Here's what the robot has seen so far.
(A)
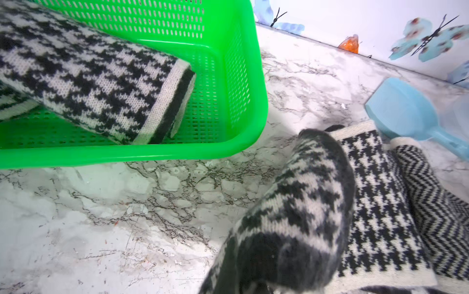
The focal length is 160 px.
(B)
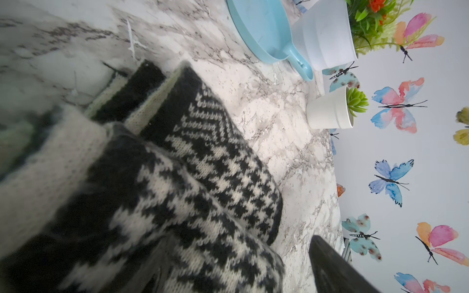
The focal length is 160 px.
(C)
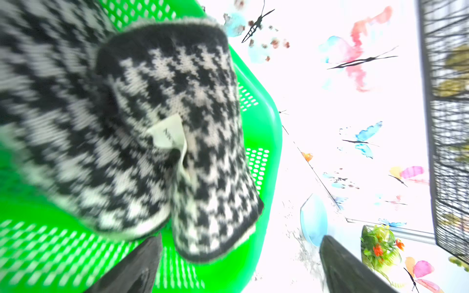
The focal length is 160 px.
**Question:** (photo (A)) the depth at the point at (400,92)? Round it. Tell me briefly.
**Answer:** Somewhere near 37 centimetres.

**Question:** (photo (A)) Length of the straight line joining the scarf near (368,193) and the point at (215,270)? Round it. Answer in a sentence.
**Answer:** I'd say 25 centimetres.

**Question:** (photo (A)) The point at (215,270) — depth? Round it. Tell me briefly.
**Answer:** Depth: 7 centimetres.

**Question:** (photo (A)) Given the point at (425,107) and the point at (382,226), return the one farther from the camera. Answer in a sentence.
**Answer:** My answer is the point at (425,107).

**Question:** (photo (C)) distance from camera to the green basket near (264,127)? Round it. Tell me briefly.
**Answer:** 27 centimetres or so.

